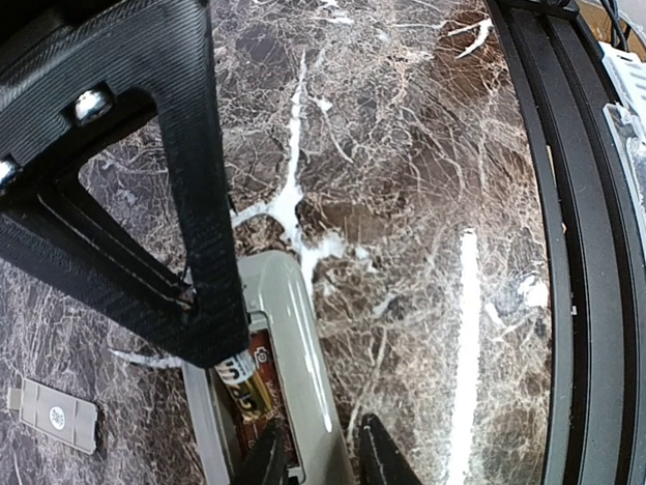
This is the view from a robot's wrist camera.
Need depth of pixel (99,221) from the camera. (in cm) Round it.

Approximately 8 cm.

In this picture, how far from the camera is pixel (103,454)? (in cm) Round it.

I'd say 11 cm.

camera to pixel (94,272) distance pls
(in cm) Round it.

Roughly 6 cm.

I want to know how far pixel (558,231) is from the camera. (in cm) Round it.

It's roughly 13 cm from the lens.

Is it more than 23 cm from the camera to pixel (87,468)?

No

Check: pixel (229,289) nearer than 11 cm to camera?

Yes

